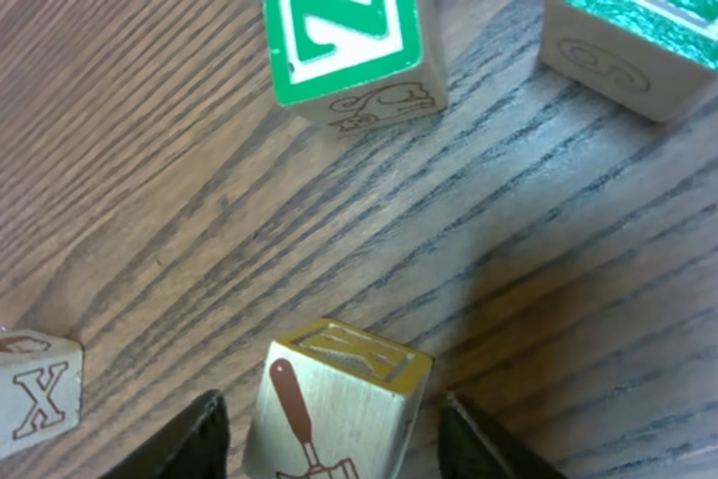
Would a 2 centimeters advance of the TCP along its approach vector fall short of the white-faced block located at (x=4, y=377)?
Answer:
yes
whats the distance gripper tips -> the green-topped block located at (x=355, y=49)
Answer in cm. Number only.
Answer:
7.3
